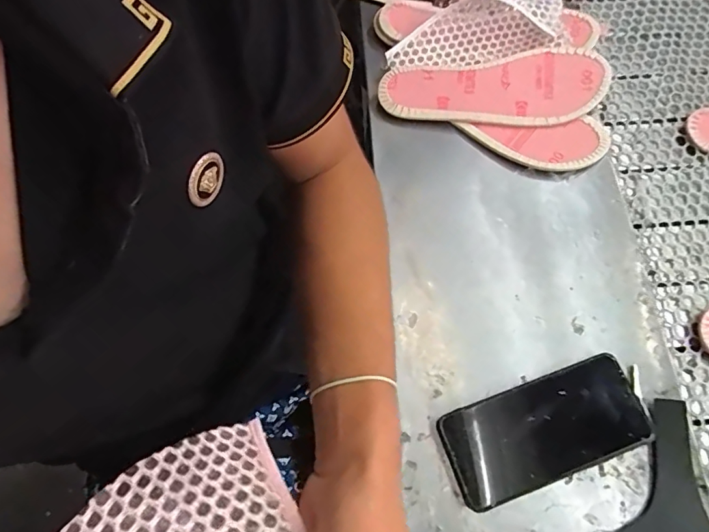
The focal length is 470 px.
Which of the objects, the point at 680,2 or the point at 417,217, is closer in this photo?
the point at 417,217

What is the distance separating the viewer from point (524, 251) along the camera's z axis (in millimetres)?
458

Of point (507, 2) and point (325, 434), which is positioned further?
point (507, 2)

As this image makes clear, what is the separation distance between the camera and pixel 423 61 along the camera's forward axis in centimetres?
52.4

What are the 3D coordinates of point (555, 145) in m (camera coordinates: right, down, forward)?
(0.210, -0.126, 0.480)

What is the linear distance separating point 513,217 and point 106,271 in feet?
1.26

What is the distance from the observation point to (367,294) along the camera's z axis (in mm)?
309

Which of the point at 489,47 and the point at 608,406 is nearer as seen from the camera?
the point at 608,406

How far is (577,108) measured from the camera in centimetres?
48.6

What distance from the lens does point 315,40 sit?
0.884 feet

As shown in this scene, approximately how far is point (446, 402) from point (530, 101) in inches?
12.86

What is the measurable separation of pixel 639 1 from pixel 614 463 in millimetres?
559

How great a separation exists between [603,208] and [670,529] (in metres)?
0.28

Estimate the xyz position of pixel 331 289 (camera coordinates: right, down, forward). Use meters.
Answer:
(-0.014, 0.015, 0.315)

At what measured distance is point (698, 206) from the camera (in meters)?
0.48

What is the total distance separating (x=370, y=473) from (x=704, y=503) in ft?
1.02

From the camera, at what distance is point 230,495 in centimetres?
24.7

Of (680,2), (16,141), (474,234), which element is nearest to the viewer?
(16,141)

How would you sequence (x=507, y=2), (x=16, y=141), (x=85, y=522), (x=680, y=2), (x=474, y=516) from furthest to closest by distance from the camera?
1. (x=680, y=2)
2. (x=507, y=2)
3. (x=474, y=516)
4. (x=85, y=522)
5. (x=16, y=141)

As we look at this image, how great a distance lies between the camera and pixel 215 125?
242 millimetres

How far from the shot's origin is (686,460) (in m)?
0.37

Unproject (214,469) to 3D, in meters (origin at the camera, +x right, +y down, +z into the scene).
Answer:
(-0.074, 0.109, 0.260)

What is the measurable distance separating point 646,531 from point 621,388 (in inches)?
4.30
